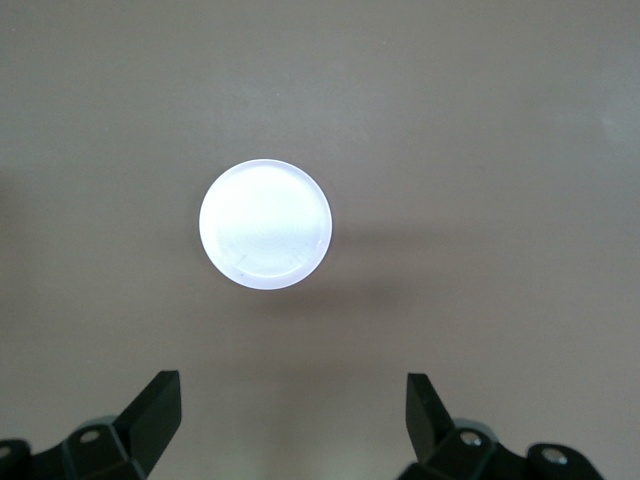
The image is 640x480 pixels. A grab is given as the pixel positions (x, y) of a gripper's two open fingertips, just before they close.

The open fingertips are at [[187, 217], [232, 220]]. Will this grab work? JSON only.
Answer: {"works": true}

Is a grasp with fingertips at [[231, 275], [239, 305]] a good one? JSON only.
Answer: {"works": false, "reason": "finger_hits_object"}

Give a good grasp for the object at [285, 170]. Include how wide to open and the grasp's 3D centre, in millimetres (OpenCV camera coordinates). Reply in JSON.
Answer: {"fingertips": [[299, 228], [345, 231]], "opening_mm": 67, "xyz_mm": [0, -16, 562]}

